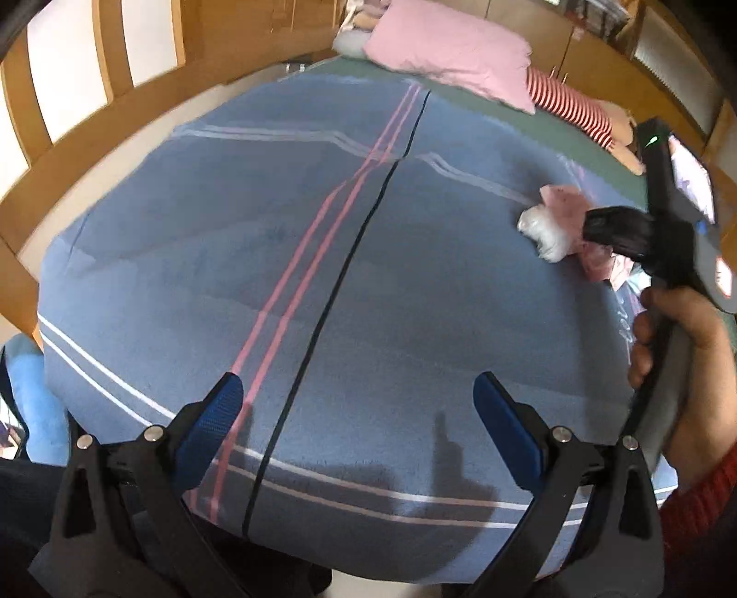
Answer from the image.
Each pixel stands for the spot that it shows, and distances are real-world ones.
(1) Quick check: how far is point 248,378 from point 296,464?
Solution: 5.5 cm
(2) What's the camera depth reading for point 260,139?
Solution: 28.6 cm
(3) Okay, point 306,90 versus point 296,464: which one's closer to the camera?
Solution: Point 296,464
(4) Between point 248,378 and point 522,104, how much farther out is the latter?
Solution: 38.8 cm
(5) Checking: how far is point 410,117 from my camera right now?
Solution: 35.5 cm
